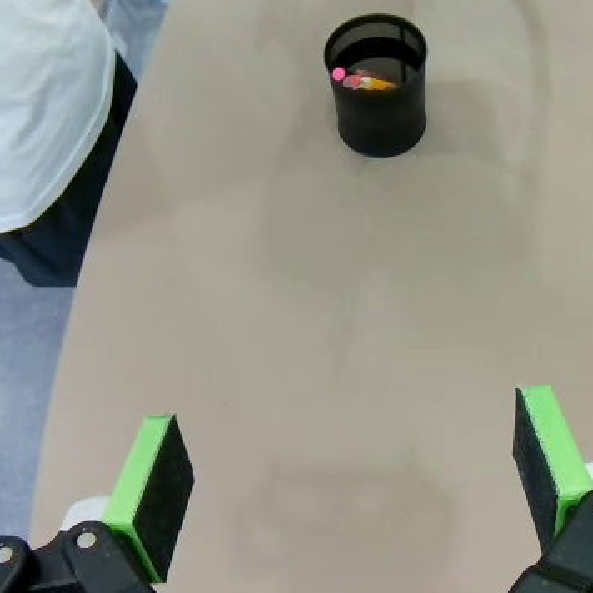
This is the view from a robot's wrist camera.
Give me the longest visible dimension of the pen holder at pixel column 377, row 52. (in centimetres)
12.4 centimeters
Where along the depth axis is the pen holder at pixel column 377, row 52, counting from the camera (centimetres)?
50.5 centimeters
